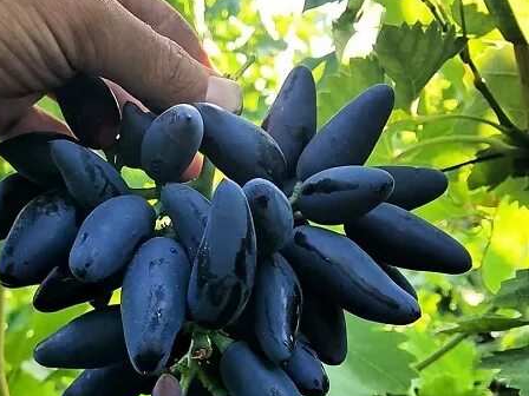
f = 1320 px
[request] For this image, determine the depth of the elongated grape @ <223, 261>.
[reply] 44.0 cm
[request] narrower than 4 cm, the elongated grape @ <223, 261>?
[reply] Yep
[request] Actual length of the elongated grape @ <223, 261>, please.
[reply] 4.9 cm
